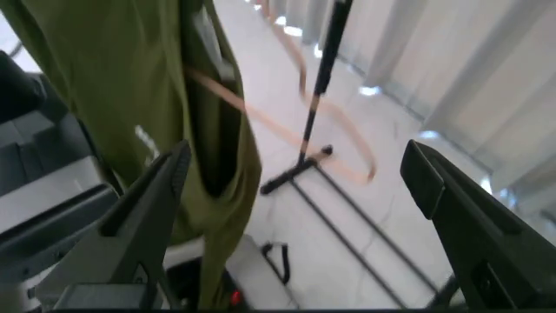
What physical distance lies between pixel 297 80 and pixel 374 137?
545mm

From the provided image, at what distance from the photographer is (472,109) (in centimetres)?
128.4

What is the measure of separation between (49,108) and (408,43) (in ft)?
4.826

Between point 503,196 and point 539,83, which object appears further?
point 503,196

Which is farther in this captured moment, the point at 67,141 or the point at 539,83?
the point at 539,83

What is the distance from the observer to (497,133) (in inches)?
48.80

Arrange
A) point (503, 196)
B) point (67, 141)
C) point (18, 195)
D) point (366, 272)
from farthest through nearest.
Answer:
point (503, 196) > point (366, 272) > point (67, 141) > point (18, 195)

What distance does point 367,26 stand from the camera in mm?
1531

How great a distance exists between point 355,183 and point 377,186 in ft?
0.325

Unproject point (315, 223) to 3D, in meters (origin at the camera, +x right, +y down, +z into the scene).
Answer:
(0.159, 0.270, 1.124)

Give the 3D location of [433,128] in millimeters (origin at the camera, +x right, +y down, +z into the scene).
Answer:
(801, -142, 1420)

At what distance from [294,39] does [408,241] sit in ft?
4.621

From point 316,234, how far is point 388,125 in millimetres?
742

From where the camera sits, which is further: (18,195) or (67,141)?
(67,141)

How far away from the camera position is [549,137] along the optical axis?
3.505 feet

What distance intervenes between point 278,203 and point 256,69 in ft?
2.823

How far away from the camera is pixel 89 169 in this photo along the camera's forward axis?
0.358 m

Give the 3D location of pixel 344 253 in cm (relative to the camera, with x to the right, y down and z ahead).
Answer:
(25.9, 36.8, 106.3)

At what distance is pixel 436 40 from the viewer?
4.153 ft

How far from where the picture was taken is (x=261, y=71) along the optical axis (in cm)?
165.1

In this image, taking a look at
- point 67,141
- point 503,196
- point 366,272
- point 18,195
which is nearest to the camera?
point 18,195

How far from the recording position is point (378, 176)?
1290mm

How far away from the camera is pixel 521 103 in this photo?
1111 millimetres
